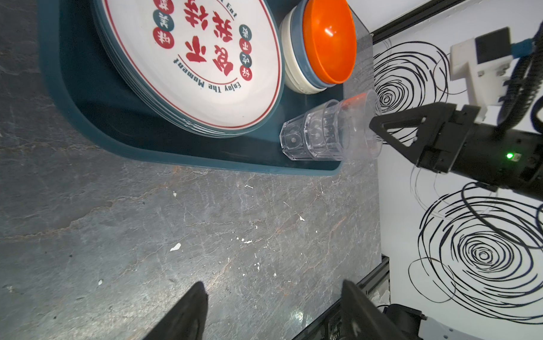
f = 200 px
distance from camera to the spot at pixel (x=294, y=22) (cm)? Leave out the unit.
26.6
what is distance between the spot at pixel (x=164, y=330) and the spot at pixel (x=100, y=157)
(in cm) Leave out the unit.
17.8
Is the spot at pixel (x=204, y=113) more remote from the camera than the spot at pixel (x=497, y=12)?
No
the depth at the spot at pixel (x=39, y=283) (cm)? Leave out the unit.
15.3
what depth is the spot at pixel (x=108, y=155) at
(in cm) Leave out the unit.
18.6
